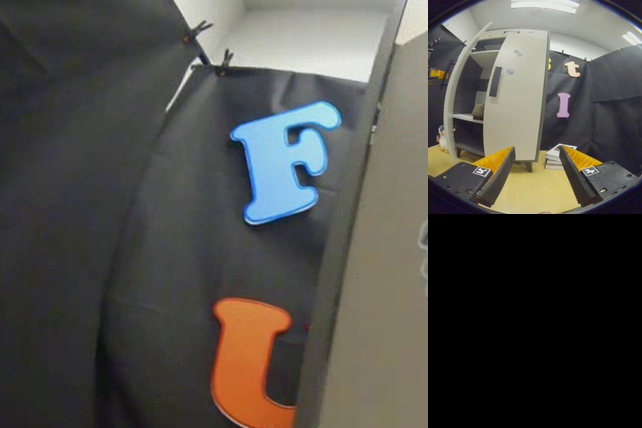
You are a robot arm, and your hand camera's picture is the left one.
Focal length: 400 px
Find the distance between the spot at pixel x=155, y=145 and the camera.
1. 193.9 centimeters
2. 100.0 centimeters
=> 2
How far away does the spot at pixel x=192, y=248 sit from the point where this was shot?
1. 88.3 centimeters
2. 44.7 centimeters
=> 1
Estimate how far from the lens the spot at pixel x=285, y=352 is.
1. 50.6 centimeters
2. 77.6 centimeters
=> 2
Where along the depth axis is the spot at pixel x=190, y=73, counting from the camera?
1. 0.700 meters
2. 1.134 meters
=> 2
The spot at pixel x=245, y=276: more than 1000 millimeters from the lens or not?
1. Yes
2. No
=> 2
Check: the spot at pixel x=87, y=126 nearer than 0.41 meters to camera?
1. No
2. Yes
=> 1
